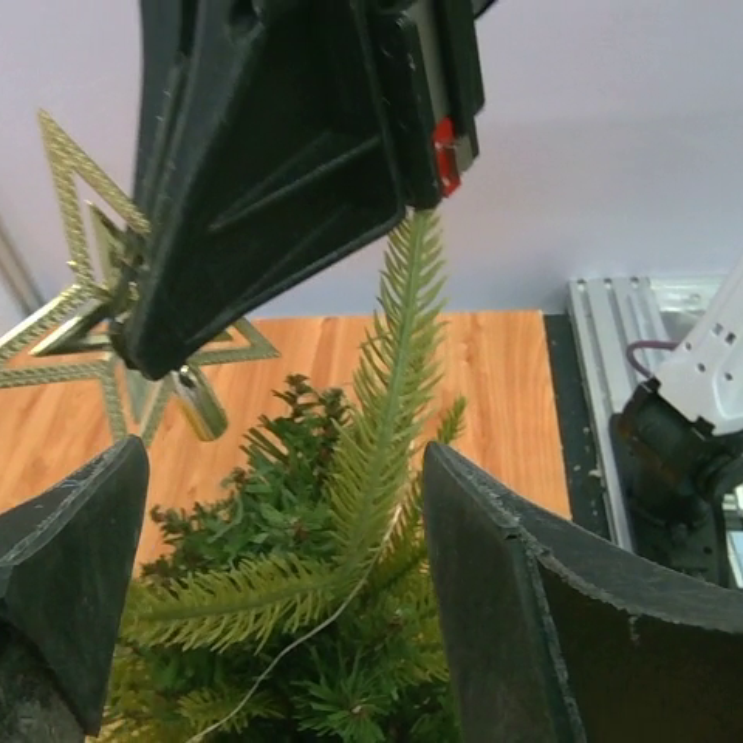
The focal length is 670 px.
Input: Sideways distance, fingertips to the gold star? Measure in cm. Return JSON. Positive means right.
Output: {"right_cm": -4.9}
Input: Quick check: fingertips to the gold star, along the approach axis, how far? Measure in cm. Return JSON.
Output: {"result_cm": 1.3}
